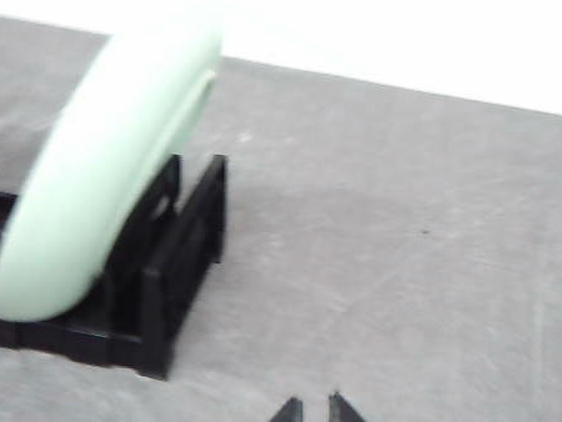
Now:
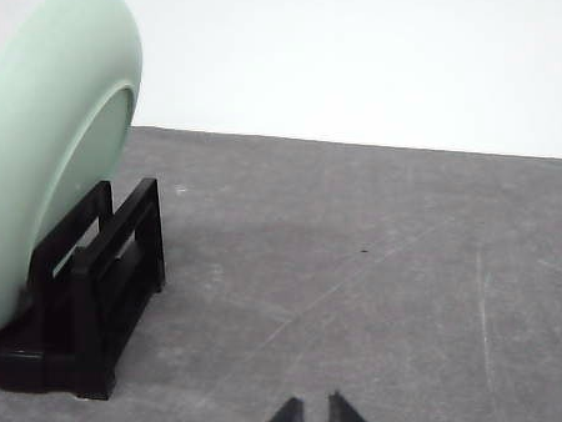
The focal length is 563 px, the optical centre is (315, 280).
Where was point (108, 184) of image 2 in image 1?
[177, 158]
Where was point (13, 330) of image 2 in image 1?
[83, 308]
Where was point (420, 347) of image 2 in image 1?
[469, 354]
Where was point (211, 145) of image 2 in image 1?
[278, 83]
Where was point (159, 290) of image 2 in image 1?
[218, 261]
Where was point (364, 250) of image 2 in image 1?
[425, 230]
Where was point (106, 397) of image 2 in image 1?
[165, 378]
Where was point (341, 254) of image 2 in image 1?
[401, 233]
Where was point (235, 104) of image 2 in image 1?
[306, 37]
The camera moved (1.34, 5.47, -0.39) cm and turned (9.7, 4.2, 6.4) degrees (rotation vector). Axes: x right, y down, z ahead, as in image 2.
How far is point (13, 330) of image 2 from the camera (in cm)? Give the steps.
Same point in image 1: (83, 308)
Lens distortion: small
Without the rotation = (83, 308) rotated by (-9.7, -4.2, -6.4) degrees = (36, 438)
Shift in y = 438 − 330 = 108 px
Pixels from centre = 438 − 280 = 158 px
Depth = (focal length × move down − pixels from centre × move ahead) / shift = (563 × 5.47 − 158 × (-0.39)) / 108 = (3079.61 − (-61.62)) / 108 = 3141.23 / 108 = 29.1 cm
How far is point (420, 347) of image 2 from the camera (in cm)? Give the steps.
Same point in image 1: (469, 354)
Lens distortion: small
Without the rotation = (469, 354) rotated by (-9.7, -4.2, -6.4) degrees = (443, 436)
Shift in y = 436 − 347 = 89 px
Pixels from centre = 436 − 280 = 156 px
Depth = (focal length × move down − pixels from centre × move ahead) / shift = (563 × 5.47 − 156 × (-0.39)) / 89 = (3079.61 − (-60.84)) / 89 = 3140.45 / 89 = 35.3 cm
